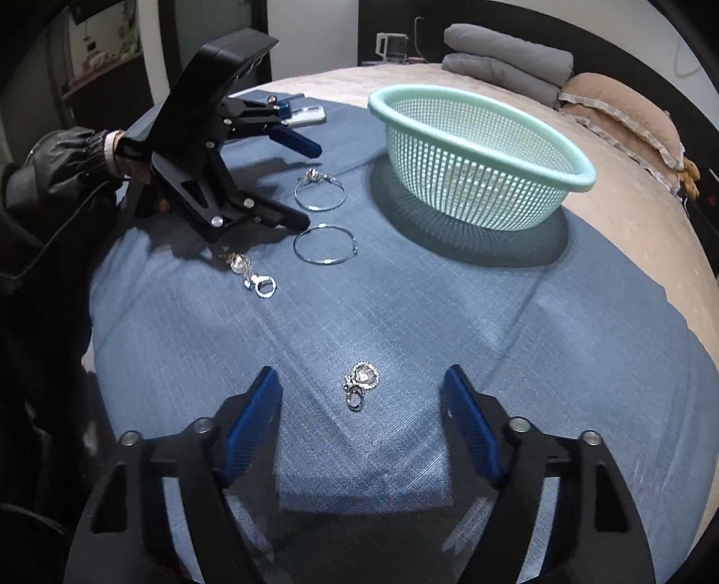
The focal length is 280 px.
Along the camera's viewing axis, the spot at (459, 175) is 15.7 cm out.
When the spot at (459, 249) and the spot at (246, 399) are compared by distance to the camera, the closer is the spot at (246, 399).
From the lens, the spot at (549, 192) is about 14.6 cm away.
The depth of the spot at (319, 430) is 11.5 cm.
